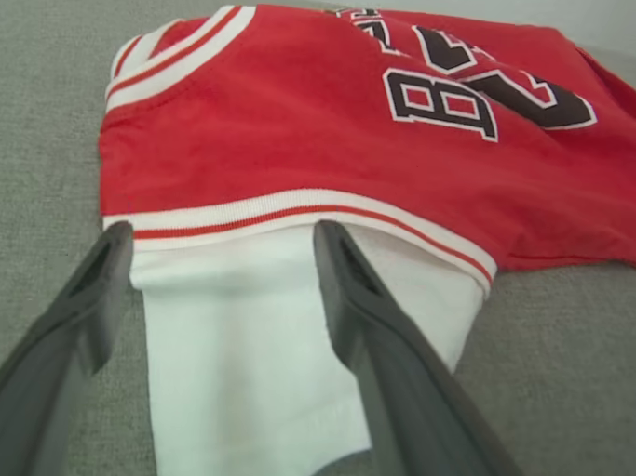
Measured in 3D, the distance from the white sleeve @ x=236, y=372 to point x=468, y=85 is 20cm.
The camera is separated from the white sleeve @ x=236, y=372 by 14cm.
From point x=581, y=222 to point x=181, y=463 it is 19cm.
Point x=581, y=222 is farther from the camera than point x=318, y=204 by 5cm.
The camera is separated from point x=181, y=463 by 12cm.
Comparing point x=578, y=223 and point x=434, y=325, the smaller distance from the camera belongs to point x=434, y=325.
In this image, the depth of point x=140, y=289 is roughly 15cm.
